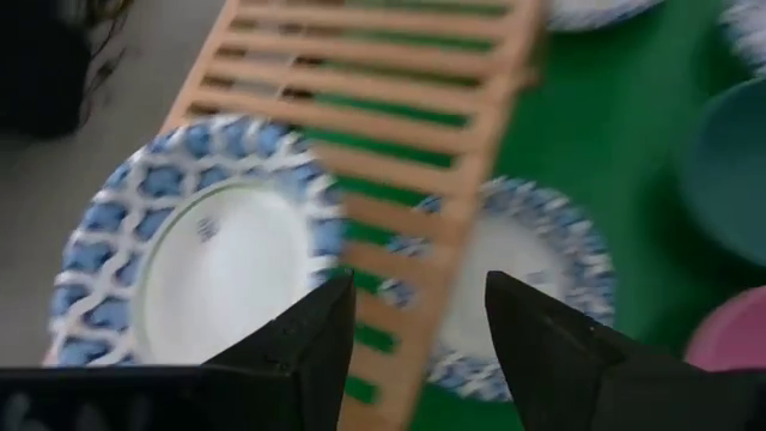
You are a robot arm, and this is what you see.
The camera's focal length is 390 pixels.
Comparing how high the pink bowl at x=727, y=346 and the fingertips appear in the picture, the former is lower.
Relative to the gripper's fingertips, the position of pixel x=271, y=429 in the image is lower.
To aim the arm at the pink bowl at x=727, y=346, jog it 219 millimeters right and 113 millimeters down.
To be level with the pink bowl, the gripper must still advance 118 millimeters.
